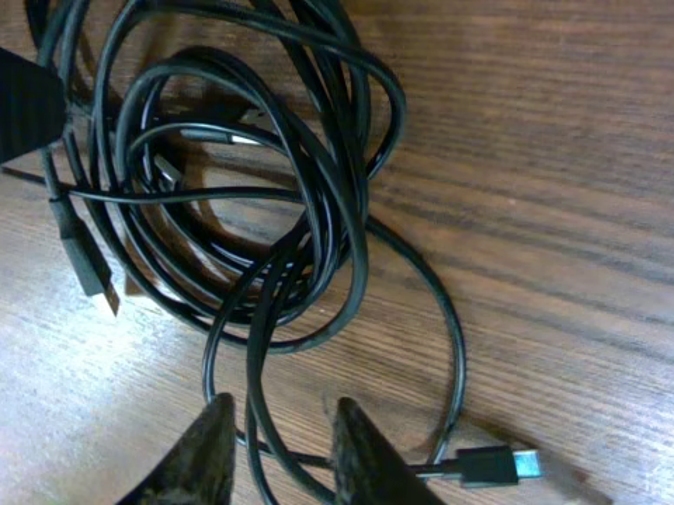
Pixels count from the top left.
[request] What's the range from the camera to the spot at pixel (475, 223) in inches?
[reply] ~5.0 inches
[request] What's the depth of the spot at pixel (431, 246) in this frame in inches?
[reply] ~5.2 inches
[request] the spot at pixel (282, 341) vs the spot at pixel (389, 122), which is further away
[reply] The spot at pixel (282, 341)
